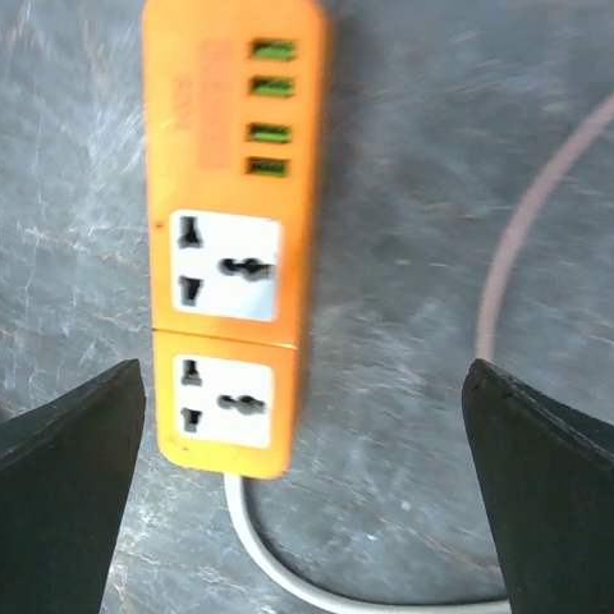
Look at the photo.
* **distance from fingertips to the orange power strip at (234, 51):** 8.8 centimeters
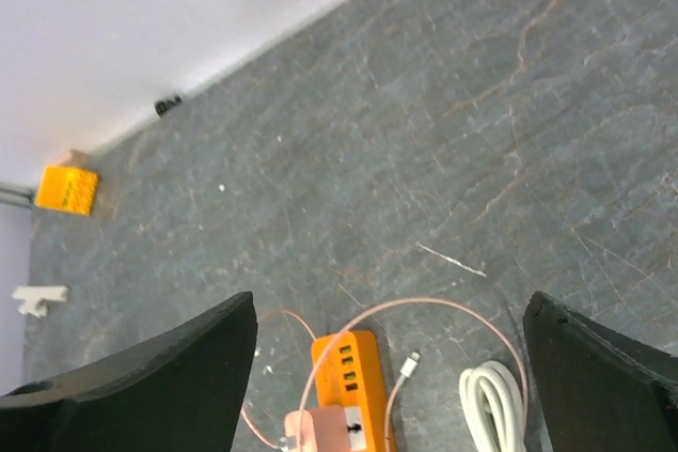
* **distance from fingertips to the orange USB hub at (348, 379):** 25.3 centimeters
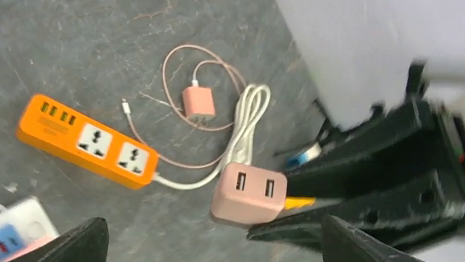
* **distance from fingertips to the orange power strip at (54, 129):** 31.9 centimeters
